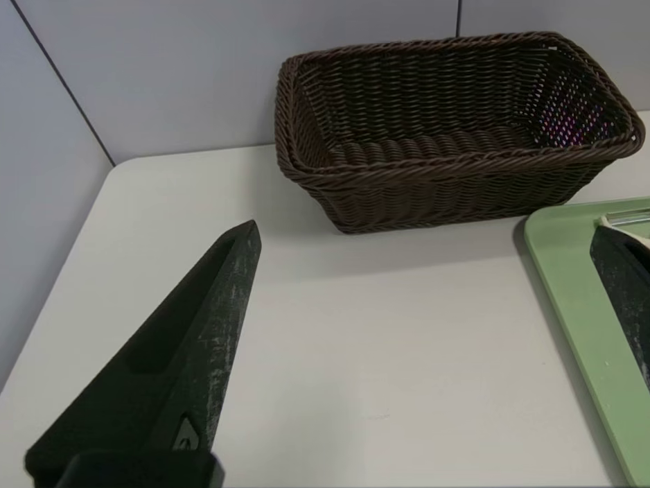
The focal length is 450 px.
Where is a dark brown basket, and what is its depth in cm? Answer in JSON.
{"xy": [447, 131], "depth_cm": 51.3}
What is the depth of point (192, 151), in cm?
52.7
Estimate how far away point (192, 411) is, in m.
0.077
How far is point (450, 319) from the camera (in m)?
0.360
